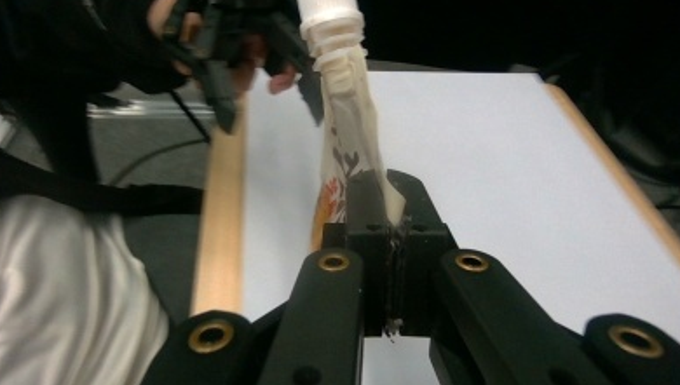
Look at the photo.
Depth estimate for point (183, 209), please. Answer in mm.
Approximately 535mm
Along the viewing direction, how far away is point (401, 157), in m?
Approximately 0.508m
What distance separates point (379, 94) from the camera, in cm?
Approximately 58.7cm
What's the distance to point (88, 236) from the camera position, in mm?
Approximately 418mm
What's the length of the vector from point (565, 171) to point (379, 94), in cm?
Approximately 28.9cm
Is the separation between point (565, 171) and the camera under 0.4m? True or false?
False
